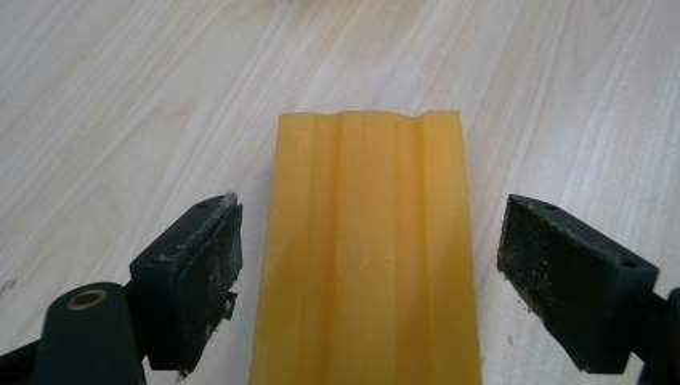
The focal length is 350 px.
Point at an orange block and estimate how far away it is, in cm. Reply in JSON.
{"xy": [366, 316], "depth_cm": 11.0}
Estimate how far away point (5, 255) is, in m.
0.164
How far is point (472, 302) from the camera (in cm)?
10.8
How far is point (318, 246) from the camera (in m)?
0.118
